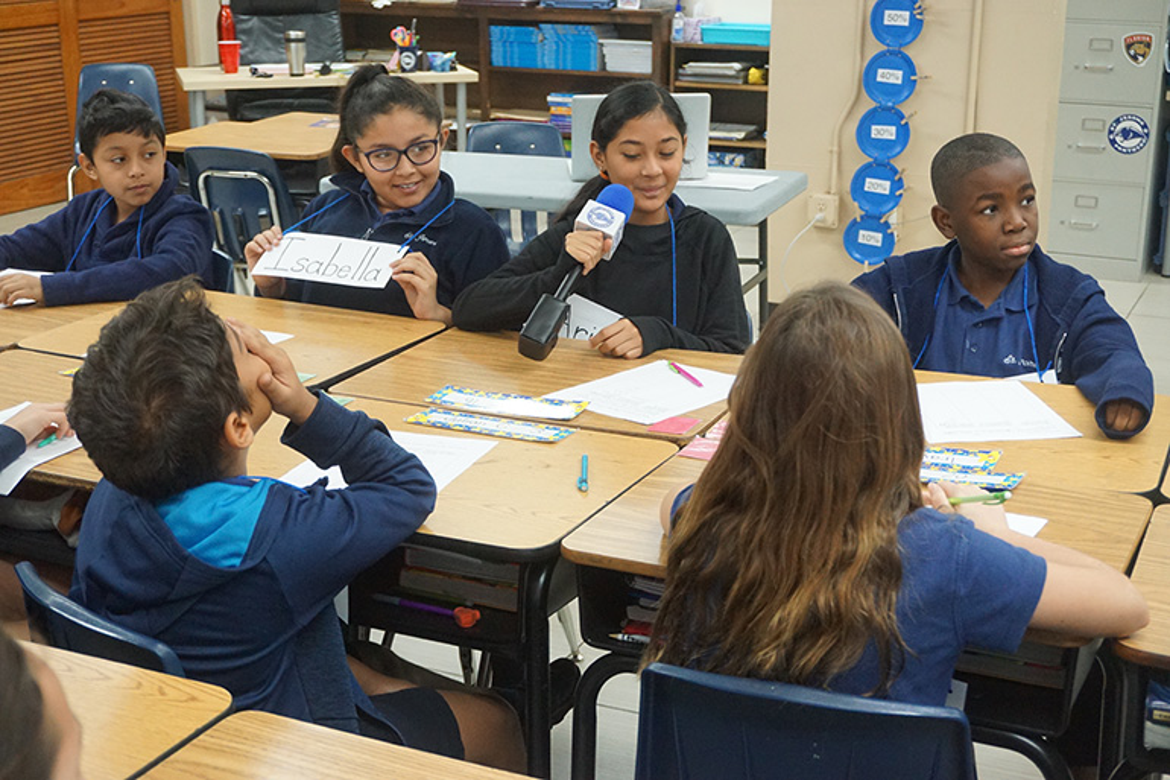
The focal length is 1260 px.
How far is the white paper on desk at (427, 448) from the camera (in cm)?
183.1
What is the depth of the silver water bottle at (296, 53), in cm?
584.8
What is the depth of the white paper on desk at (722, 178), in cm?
376.6
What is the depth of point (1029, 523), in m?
1.551
